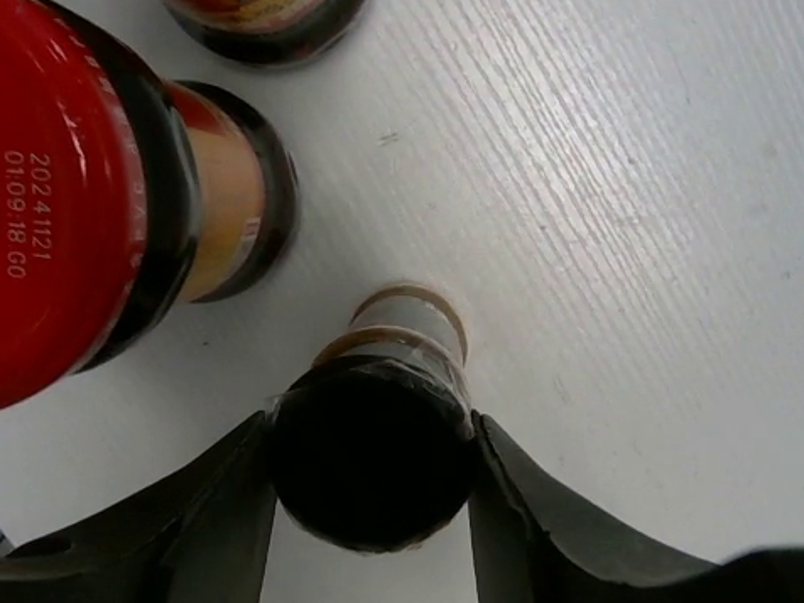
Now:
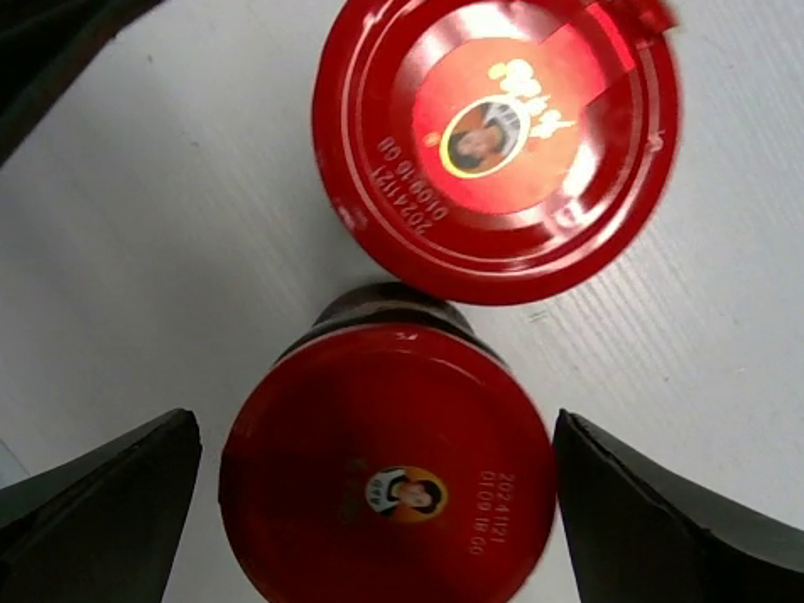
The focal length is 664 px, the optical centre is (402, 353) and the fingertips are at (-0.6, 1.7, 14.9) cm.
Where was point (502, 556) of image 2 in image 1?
[56, 281]
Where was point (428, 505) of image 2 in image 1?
out of view
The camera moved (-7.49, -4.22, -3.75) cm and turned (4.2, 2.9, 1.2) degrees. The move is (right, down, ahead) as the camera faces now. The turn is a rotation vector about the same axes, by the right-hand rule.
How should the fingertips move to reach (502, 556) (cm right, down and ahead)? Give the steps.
Same point in image 1: (56, 281)
Lens distortion: small
Corrected for the turn = (56, 281) rotated by (-4.2, -2.9, -1.2) degrees = (13, 336)
Shift in x = 13 - 502 = -489 px
Pixels from centre = 13 - 402 = -389 px
Depth = (focal length * move right - pixels from centre * move ahead) / shift = (664 * (-7.49) - (-389) * (-3.75)) / (-489) = (-4973.36 - 1458.75) / (-489) = -6432.11 / (-489) = 13.2 cm
Right of the camera = (x - centre x) * depth / focal length = (502 - 402) * 13.2 / 664 = 2.0 cm
Down from the camera = (y - centre y) * depth / focal length = (556 - 353) * 13.2 / 664 = 4.0 cm
Offset = (right, down, depth) - fingertips = (2.0, 4.0, 13.2) - (-0.6, 1.7, 14.9) = (2.6, 2.3, -1.7) cm
Would closing now pinch that exact spot? maybe
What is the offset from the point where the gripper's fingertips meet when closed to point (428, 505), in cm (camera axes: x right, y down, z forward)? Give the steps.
Same point in image 1: out of view, so can't triangulate
Depth by eye ≈ 12.8 cm
Right of the camera = (x - centre x) * depth / focal length = (428 - 402) * 12.8 / 664 = 0.5 cm
Down from the camera = (y - centre y) * depth / focal length = (505 - 353) * 12.8 / 664 = 2.9 cm
Offset = (right, down, depth) - fingertips = (0.5, 2.9, 12.8) - (-0.6, 1.7, 14.9) = (1.1, 1.2, -2.1) cm
Would closing now pinch that exact spot? yes
